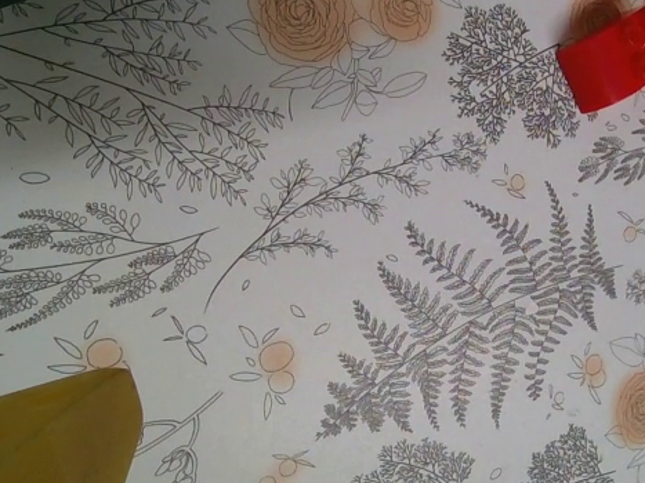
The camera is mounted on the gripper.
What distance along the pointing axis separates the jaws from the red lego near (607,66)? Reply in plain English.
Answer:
The axial distance from the jaws to the red lego near (607,66) is 17.0 centimeters.
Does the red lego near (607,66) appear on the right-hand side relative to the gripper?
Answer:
yep
